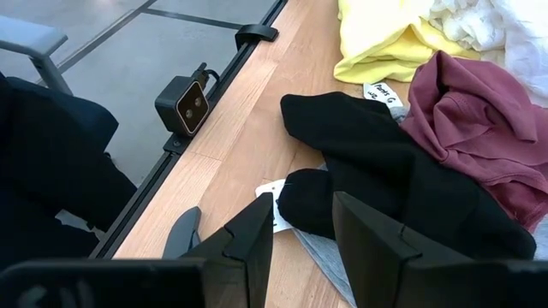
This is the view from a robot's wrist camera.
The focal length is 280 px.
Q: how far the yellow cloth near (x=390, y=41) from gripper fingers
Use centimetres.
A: Approximately 28.3 cm.
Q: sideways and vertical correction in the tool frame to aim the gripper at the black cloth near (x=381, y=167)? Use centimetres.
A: 6.8 cm right; 2.4 cm down.
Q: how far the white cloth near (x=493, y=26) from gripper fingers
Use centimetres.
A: Approximately 32.1 cm.
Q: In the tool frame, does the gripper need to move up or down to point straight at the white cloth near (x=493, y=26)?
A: Up.
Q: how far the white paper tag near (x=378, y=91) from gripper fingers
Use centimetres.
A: Approximately 26.9 cm.
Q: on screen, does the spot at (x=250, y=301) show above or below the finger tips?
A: Below.
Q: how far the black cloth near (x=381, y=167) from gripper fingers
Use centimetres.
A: Approximately 11.8 cm.
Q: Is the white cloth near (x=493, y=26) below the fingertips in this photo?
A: No.
